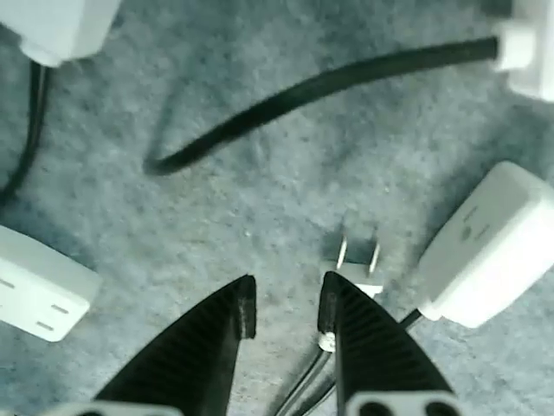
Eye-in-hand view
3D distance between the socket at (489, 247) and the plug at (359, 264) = 5.2 cm
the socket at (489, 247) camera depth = 11.5 cm
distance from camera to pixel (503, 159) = 12.8 cm
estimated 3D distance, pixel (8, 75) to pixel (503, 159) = 16.6 cm
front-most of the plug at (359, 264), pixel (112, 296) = the plug at (359, 264)
